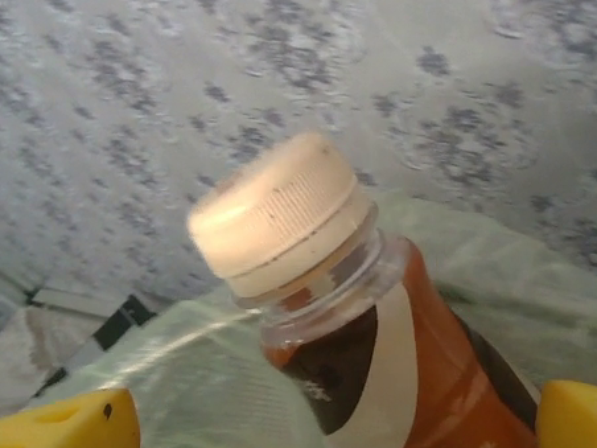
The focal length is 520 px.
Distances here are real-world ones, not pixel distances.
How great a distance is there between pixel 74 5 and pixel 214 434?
0.210m

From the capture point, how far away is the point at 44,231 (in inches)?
22.28

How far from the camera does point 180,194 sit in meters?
0.371

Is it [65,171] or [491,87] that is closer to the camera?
[491,87]

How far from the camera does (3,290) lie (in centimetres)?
77.8

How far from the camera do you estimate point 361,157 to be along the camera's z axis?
0.849 ft

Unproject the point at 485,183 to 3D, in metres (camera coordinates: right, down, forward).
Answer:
(0.088, -0.019, 0.237)

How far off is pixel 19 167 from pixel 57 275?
0.288m

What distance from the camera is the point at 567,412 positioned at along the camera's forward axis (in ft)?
0.265

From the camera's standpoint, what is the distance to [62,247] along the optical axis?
58.3cm

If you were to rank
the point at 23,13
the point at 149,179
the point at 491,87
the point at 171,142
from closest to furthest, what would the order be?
the point at 491,87 → the point at 23,13 → the point at 171,142 → the point at 149,179

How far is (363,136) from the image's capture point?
24.6 centimetres

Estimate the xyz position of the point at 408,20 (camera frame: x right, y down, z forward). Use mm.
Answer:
(40, -75, 185)

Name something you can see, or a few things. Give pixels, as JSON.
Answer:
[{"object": "brown bottle", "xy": [416, 387]}]

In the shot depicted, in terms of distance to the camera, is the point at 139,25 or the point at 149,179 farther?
the point at 149,179

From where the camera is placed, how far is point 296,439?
175 millimetres

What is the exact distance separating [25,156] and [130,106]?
16.9cm

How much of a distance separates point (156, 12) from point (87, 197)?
0.245m
